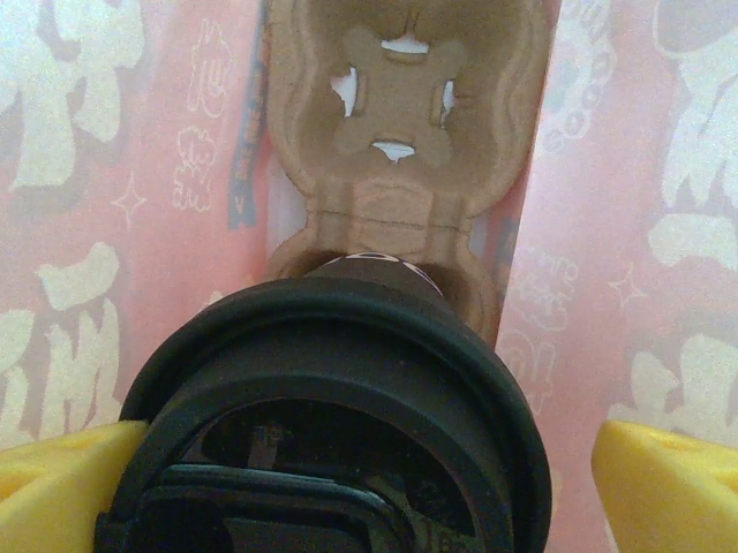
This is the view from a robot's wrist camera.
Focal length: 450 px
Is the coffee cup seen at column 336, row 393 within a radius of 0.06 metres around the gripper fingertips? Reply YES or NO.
YES
